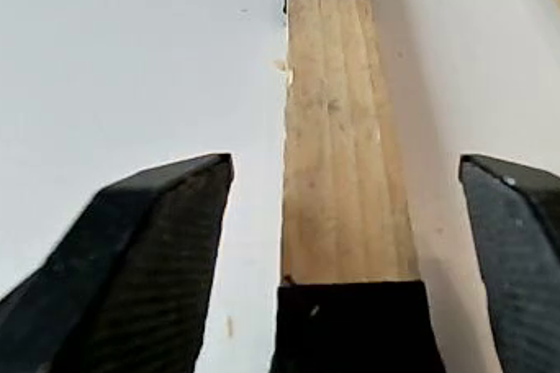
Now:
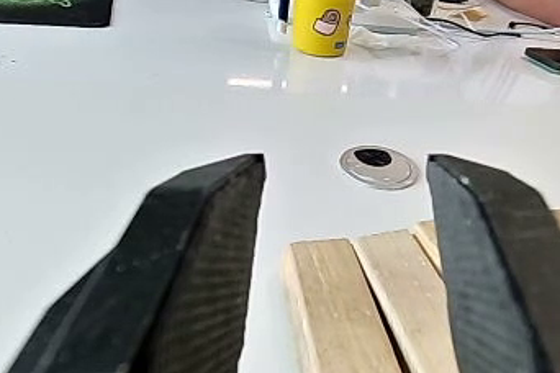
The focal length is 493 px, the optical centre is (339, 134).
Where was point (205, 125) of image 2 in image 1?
out of view
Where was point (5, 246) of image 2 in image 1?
out of view
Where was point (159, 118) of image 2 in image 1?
out of view
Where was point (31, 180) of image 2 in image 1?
out of view
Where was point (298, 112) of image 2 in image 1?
out of view
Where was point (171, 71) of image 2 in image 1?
out of view
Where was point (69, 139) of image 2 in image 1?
out of view
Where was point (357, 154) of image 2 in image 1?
out of view
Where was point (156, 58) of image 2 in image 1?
out of view
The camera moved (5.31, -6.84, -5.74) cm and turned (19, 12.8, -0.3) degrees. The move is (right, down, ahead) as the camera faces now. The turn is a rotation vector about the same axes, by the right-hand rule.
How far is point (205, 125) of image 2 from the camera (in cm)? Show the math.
Match in image 1: out of view, so can't triangulate
Depth ≈ 38.3 cm
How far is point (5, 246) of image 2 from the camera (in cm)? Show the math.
Match in image 1: out of view, so can't triangulate
Depth ≈ 24.4 cm
